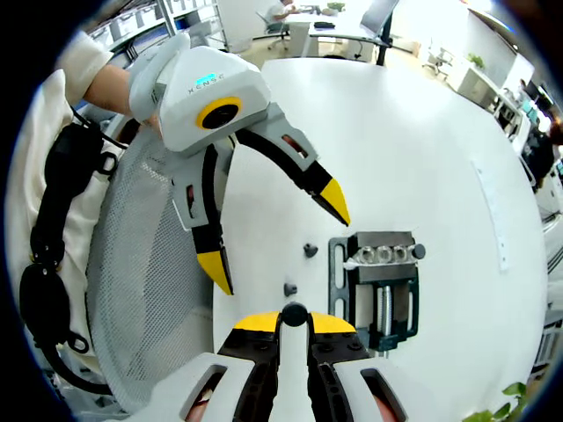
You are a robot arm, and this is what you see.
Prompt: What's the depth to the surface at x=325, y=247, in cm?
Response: Roughly 25.3 cm from the viewpoint.

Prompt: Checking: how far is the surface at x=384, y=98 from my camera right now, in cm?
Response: I'd estimate 36.7 cm.

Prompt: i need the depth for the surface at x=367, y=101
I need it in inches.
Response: The surface at x=367, y=101 sits about 14.1 in away.

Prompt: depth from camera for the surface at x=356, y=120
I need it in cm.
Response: I'd estimate 33.4 cm.

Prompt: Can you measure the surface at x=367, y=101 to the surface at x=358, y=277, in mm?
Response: My estimate is 410 mm.

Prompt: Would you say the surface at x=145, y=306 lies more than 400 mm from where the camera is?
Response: no

